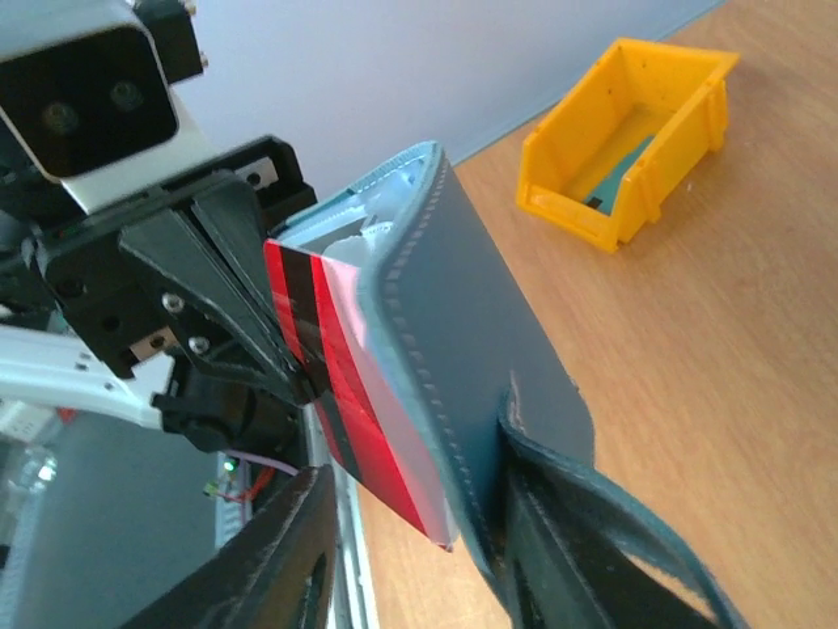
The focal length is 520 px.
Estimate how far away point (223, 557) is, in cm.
6.0
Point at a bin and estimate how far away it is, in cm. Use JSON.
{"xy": [629, 131], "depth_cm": 52.2}
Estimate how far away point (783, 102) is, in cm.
45.6
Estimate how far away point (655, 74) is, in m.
0.479
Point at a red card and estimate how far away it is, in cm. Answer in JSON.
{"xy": [343, 393], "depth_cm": 13.2}
